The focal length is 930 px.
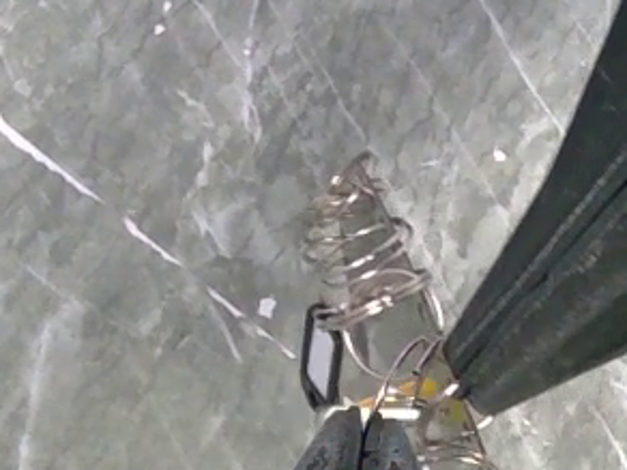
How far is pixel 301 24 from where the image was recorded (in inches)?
15.26

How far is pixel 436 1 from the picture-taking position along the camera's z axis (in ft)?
1.290

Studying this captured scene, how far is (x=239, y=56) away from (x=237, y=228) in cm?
7.2

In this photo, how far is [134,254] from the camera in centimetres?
35.5

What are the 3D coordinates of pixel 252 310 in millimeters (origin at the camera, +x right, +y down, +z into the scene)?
(-22, 29, 349)

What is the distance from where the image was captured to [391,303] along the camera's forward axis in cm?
17.6

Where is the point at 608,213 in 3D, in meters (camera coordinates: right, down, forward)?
(0.039, -0.003, 0.118)

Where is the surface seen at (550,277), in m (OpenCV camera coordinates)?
(0.033, 0.006, 0.128)

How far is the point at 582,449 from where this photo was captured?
33.5 centimetres

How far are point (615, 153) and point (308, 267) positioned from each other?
0.787 feet

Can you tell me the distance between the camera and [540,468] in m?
0.332

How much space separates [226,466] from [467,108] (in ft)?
0.558

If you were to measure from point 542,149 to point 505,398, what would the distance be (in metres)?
0.244

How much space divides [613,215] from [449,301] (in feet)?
0.777

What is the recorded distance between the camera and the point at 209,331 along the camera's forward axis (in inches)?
13.62

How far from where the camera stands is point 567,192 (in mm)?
124

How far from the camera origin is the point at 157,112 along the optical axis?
1.227ft
